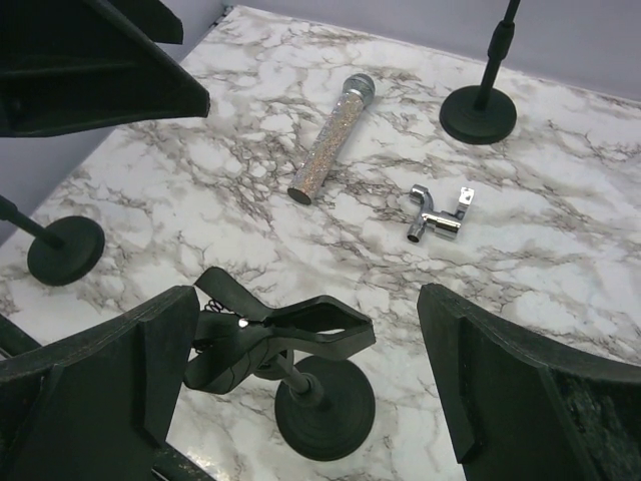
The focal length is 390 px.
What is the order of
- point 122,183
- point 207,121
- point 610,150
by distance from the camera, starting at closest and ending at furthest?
1. point 610,150
2. point 122,183
3. point 207,121

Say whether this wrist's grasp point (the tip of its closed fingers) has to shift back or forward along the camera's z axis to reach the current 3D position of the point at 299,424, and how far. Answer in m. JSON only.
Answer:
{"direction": "forward", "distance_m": 0.264}

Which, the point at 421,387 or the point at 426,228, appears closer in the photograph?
the point at 421,387

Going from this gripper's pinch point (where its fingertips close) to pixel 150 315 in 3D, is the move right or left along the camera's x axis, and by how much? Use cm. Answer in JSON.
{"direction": "left", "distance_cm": 4.2}

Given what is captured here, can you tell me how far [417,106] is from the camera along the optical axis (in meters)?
0.62

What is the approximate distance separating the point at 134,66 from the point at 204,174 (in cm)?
46.7

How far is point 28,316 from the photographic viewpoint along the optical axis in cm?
53.4

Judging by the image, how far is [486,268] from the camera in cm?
48.5

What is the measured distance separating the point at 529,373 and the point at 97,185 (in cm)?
69.6

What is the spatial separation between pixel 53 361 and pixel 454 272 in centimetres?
46.3

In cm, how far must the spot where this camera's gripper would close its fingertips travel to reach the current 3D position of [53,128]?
11.8

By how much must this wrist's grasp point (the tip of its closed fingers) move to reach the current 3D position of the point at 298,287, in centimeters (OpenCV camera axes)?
(-2.5, 3.7, 35.6)

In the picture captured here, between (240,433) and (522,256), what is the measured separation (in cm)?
39.4

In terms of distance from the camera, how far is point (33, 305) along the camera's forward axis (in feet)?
1.77

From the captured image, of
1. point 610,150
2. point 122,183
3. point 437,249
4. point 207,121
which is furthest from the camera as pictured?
point 207,121

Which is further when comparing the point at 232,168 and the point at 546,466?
the point at 232,168

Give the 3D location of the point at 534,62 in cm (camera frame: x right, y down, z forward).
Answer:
(33.5, -28.5, 61.7)

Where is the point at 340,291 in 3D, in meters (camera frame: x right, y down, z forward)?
(0.021, 0.061, 0.494)

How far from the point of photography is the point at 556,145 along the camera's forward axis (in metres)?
0.56

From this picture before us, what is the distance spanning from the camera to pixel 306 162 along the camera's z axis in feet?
1.81

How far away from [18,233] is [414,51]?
0.71m

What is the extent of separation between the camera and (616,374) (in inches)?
2.38

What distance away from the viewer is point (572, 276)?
46.7 cm

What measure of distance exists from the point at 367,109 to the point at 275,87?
0.17 meters

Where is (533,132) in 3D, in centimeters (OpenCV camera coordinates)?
(30.8, -16.1, 57.1)

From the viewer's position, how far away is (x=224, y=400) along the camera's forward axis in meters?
0.45

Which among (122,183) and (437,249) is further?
(122,183)
